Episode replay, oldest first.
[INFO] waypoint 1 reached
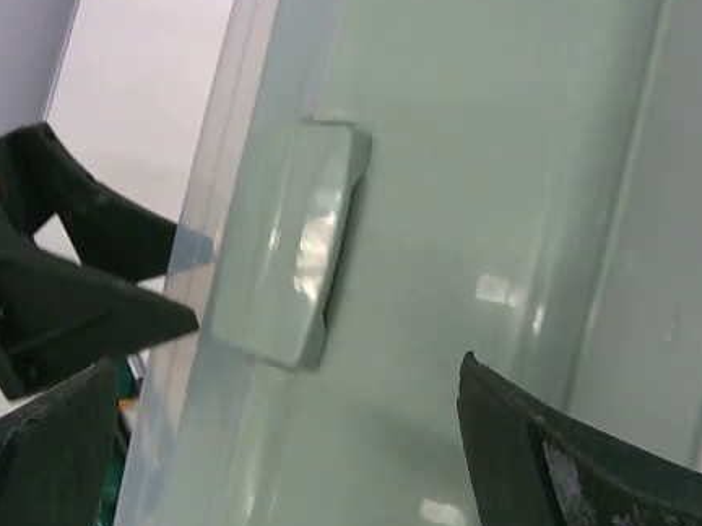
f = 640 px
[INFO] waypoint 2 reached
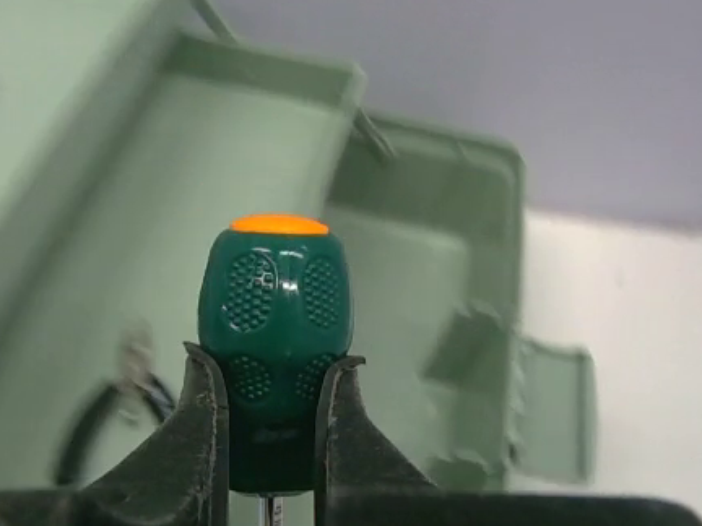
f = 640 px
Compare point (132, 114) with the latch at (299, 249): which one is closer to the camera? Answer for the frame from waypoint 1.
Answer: Going with the latch at (299, 249).
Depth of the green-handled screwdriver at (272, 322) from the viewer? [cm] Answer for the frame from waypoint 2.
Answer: 12.5 centimeters, roughly.
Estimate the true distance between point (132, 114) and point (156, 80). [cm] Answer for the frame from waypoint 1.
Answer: Roughly 4.2 centimeters.
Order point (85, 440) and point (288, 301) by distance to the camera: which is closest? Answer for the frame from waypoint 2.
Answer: Point (288, 301) is the nearer one.
